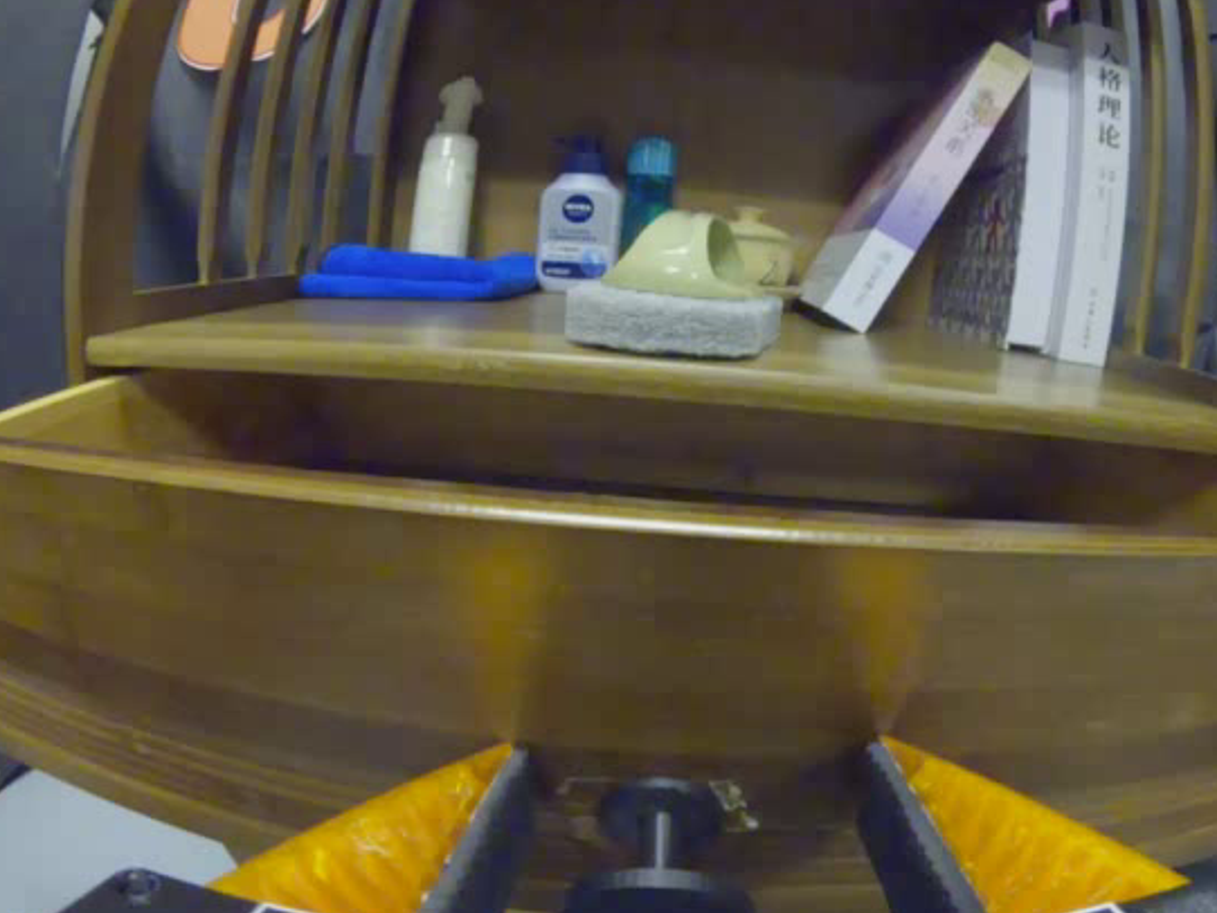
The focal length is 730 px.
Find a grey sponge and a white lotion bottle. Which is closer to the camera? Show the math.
Grey sponge: at (684, 327), depth ~ 24.3 cm
White lotion bottle: at (455, 151), depth ~ 48.7 cm
Compare the depths: 24.3 < 48.7
Closer to the camera: grey sponge
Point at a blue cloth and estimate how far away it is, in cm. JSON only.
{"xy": [365, 275], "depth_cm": 41.9}
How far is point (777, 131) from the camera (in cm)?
53.0
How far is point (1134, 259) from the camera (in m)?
0.377
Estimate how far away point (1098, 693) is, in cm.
14.2
